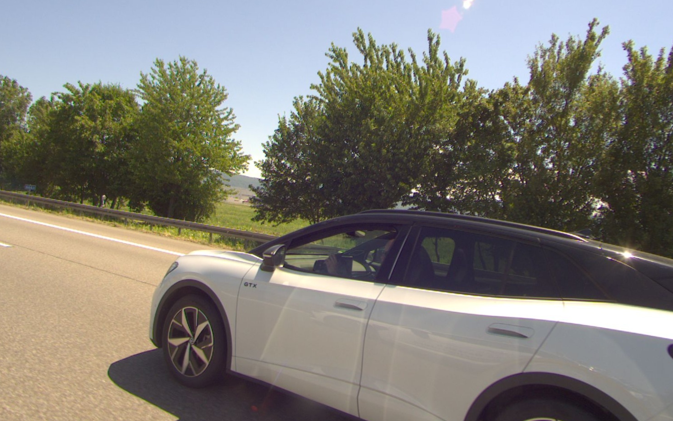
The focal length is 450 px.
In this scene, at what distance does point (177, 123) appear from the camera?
95.0ft

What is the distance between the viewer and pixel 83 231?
1702 centimetres

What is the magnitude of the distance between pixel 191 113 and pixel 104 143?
8064mm

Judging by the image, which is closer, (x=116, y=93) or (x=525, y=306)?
(x=525, y=306)

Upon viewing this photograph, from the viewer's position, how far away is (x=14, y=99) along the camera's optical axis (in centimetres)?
4012

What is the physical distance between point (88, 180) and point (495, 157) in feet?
92.8

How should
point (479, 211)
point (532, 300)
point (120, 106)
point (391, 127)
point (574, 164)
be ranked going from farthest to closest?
point (120, 106)
point (391, 127)
point (479, 211)
point (574, 164)
point (532, 300)

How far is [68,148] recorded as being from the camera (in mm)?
32250

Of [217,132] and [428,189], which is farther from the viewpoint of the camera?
[217,132]

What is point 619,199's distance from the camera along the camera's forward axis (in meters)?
14.0

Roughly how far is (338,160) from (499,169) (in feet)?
23.0

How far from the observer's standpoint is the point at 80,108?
106 feet

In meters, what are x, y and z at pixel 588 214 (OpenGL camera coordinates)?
(8.49, -0.13, -14.94)

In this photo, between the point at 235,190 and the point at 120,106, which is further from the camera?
the point at 120,106

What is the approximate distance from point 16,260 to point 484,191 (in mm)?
14608

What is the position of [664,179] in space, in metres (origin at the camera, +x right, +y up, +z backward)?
(9.92, 0.89, -13.37)

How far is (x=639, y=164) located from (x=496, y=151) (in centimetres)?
448

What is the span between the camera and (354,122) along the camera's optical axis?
1939 cm

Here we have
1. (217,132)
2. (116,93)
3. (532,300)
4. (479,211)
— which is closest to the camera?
(532,300)

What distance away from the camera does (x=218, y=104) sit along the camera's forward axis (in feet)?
92.3

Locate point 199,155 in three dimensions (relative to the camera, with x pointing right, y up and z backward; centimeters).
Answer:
(-822, 316, -2743)

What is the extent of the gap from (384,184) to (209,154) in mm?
12845

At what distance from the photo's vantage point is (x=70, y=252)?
10837 mm
